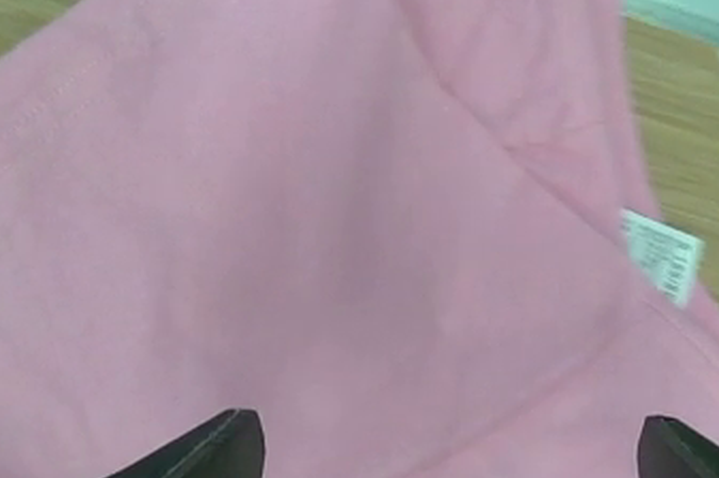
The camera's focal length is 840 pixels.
Should someone who says the white label at x=666, y=252 appears right of the gripper in the wrist camera view be corrected?
no
To hide the white label at x=666, y=252, which half of the photo should you cover, the left or right?
right
